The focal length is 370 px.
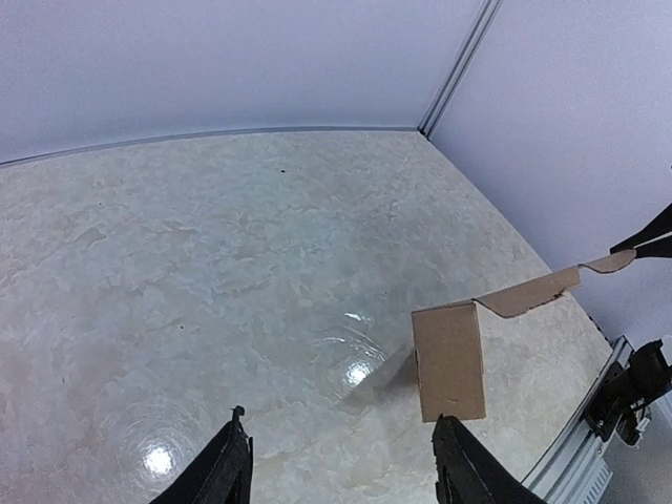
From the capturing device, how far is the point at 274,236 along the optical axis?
0.50 meters

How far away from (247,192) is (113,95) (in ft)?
0.92

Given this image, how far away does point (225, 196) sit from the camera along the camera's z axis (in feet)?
1.71

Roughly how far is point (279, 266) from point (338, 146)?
0.35 meters

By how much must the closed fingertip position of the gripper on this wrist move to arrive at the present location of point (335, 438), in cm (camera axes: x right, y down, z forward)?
(-0.3, 13.6, 24.8)

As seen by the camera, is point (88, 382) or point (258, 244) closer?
point (88, 382)

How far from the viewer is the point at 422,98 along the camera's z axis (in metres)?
0.88

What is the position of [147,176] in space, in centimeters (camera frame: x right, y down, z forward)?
(-28.2, -11.3, 49.6)

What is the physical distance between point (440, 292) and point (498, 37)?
0.66 metres

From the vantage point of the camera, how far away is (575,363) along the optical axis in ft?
1.73

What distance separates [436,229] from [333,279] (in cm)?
25.3

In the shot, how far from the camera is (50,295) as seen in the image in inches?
12.85

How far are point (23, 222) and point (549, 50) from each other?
100.9 centimetres

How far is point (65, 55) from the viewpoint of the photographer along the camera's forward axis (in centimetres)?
38.1

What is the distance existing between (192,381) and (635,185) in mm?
814

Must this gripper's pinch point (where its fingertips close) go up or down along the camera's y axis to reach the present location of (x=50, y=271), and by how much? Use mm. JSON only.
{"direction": "up", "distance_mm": 29}

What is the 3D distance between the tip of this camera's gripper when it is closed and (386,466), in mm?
299

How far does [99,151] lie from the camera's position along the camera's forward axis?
0.49m

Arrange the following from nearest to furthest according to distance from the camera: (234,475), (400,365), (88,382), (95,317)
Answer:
(234,475) → (88,382) → (95,317) → (400,365)

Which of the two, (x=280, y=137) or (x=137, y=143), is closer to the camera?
(x=137, y=143)

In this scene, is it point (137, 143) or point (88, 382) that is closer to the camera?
point (88, 382)

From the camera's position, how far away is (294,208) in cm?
55.4

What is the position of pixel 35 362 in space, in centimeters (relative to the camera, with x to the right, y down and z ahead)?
(-30.4, 11.1, 27.5)

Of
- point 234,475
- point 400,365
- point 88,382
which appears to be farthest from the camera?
point 400,365

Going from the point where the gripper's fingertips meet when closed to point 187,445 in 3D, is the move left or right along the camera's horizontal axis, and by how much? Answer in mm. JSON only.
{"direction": "left", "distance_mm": 138}

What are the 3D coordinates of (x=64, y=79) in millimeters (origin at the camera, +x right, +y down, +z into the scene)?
(-408, -260, 407)

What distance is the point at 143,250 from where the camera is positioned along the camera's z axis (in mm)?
412
